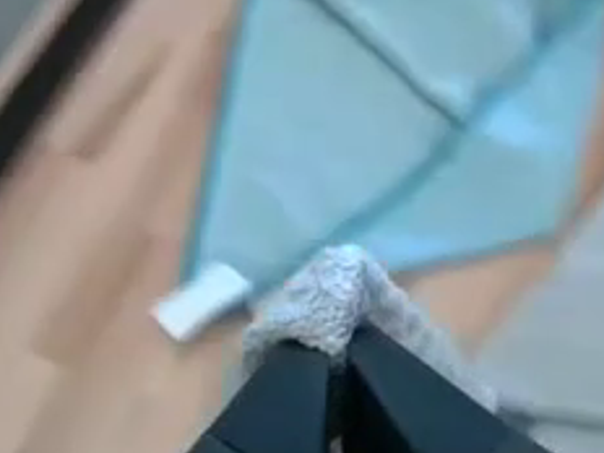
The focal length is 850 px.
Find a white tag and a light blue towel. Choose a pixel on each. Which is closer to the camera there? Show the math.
White tag: pixel (217, 290), depth ~ 46.8 cm
Light blue towel: pixel (417, 63), depth ~ 54.2 cm
Depths: 46.8 < 54.2
Answer: white tag
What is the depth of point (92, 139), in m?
0.519
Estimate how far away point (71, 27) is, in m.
0.545
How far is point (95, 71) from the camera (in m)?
0.543
